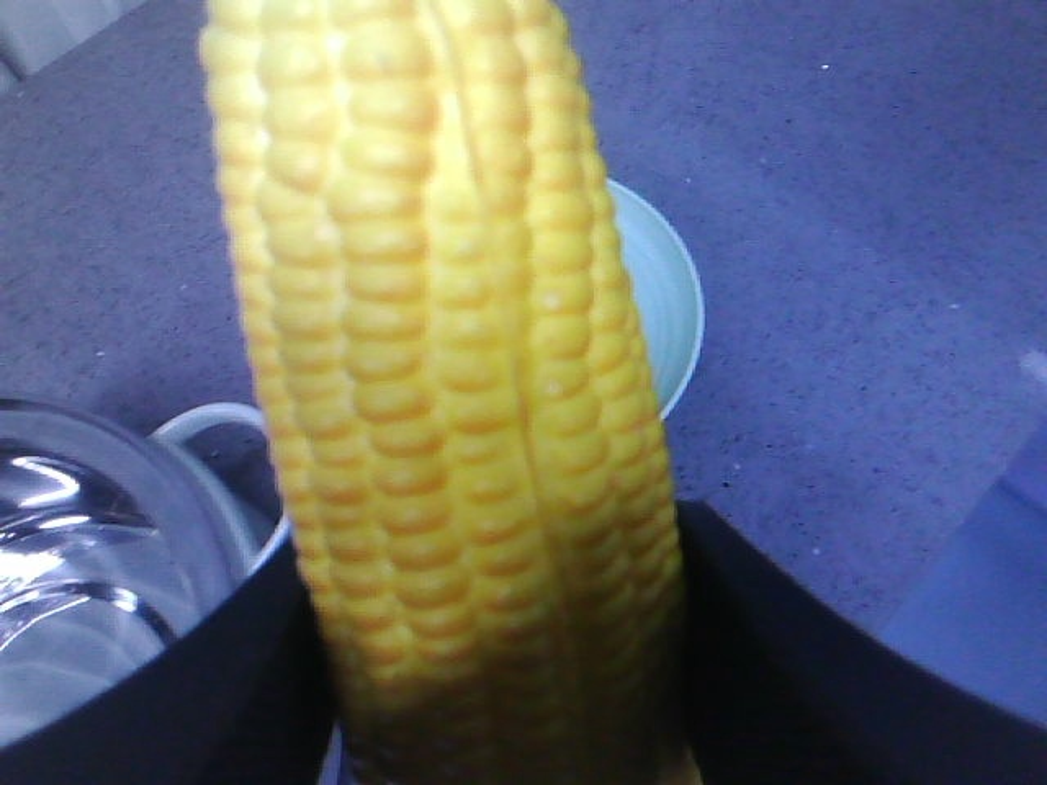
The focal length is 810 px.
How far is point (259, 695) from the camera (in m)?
0.076
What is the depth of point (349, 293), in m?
0.082
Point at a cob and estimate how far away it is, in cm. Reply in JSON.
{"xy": [449, 352], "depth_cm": 8.3}
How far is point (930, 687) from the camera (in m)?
0.072
